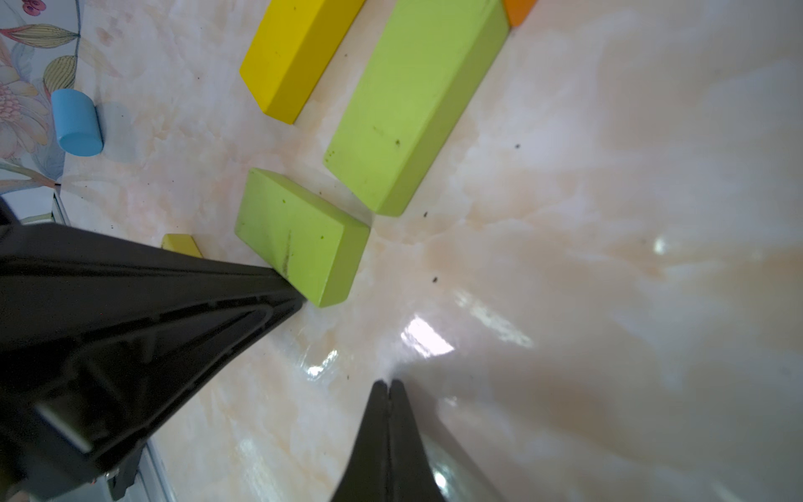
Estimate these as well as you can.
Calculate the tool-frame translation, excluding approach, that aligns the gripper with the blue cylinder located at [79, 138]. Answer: left by 29.8 cm / up by 5.2 cm
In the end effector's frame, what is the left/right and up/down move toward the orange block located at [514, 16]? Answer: right by 3.1 cm / up by 10.5 cm
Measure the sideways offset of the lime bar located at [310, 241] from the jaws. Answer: left by 3.0 cm
